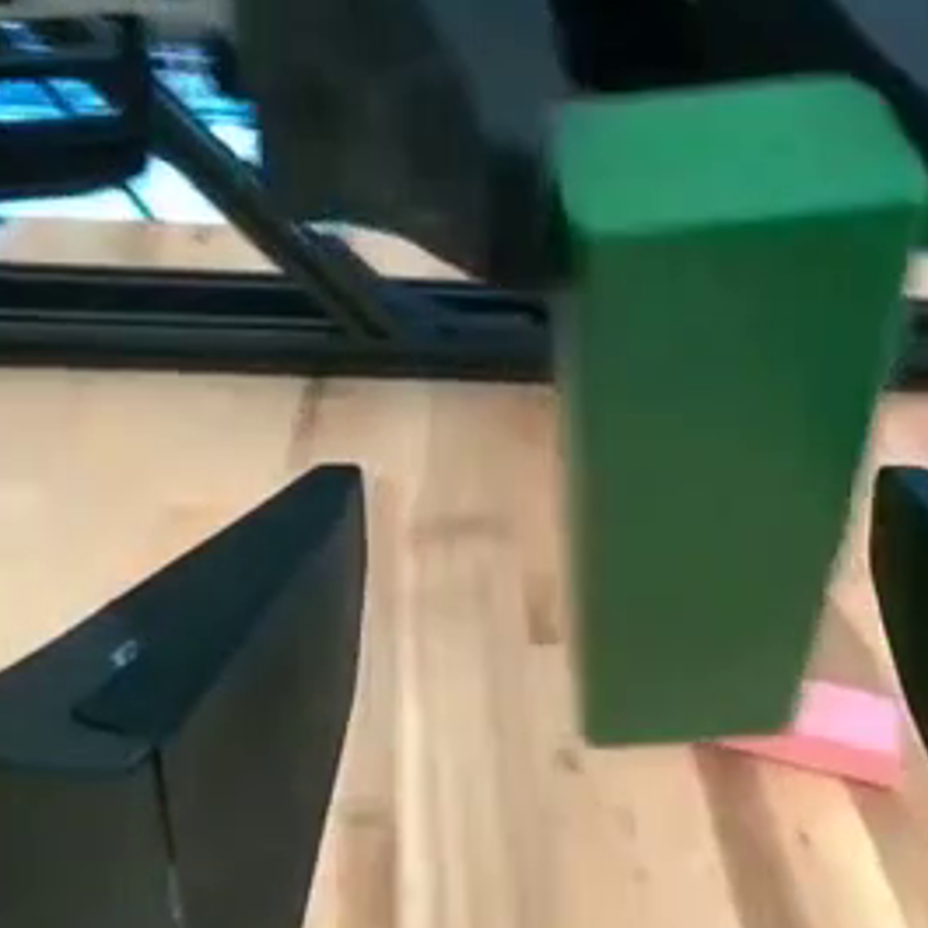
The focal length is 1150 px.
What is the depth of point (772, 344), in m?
0.082
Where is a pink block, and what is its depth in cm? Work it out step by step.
Pixel: (845, 737)
Edge pixels: (806, 769), (828, 684)
Span in pixels = sqrt((828 - 806)^2 + (769 - 684)^2) = 88 px
Physical span: about 2.6 cm
Distance = focal length * physical span / span in pixels = 1150 * 2.6 / 88 = 34.0 cm
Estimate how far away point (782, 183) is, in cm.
7.4
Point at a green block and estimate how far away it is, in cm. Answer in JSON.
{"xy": [744, 190], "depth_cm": 7.4}
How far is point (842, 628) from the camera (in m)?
0.401
